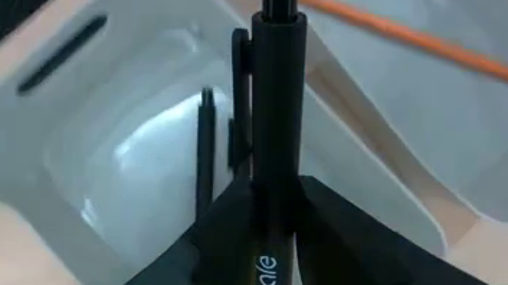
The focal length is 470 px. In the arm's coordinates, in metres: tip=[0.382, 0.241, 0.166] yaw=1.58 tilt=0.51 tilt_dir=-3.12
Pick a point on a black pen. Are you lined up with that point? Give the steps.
Black pen: pixel (271, 98)
Spot straight below the gripper: (272, 199)
Offset right in the picture ~ -0.002 m
Offset up in the picture ~ 0.019 m
Picture right, in the arm's axes = (cos(yaw), sin(yaw)) = (cos(1.58), sin(1.58)) = (-0.009, 1.000)
Picture up, in the arm's axes = (-sin(yaw), cos(yaw)) = (-1.000, -0.009)
Move = offset right * picture right + offset up * picture up = -0.002 * (-0.009, 1.000) + 0.019 * (-1.000, -0.009) = (-0.019, -0.002) m
Target = tip + move = (0.382, 0.241) + (-0.019, -0.002) = (0.363, 0.239) m
Distance to move = sqrt((-0.019)**2 + (-0.002)**2) = 0.019 m
Lined up (within 0.02 m)? 0.019 < 0.02, so yes
